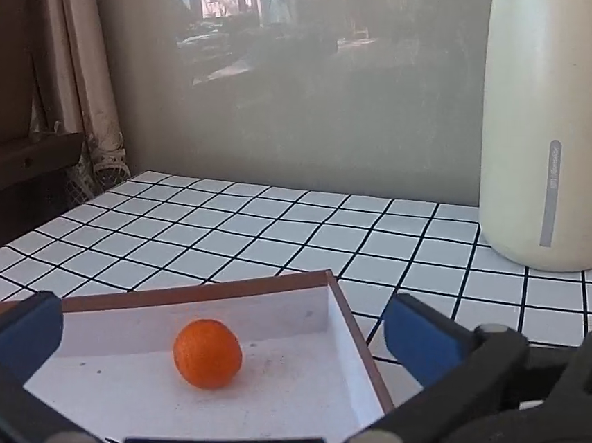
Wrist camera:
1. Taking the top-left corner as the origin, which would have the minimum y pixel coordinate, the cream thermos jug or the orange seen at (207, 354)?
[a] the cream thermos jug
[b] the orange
[a]
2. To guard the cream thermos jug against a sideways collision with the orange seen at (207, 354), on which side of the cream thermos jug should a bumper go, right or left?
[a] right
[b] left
[b]
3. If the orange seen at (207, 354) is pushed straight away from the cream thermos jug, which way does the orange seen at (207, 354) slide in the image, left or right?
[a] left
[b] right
[a]
